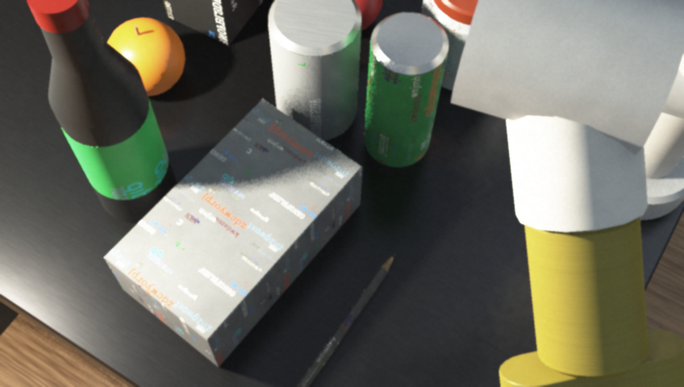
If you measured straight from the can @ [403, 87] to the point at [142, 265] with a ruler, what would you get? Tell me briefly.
The actual distance between the can @ [403, 87] and the point at [142, 265] is close to 8 inches.
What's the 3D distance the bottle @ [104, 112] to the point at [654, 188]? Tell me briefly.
The distance from the bottle @ [104, 112] to the point at [654, 188] is 16 inches.
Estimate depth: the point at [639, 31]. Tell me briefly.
From where the picture was taken, the point at [639, 31] is about 12 inches away.
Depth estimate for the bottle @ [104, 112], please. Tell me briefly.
The camera is separated from the bottle @ [104, 112] by 21 inches.
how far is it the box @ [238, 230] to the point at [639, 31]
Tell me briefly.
A straight line from the box @ [238, 230] to the point at [639, 31] would be 13 inches long.
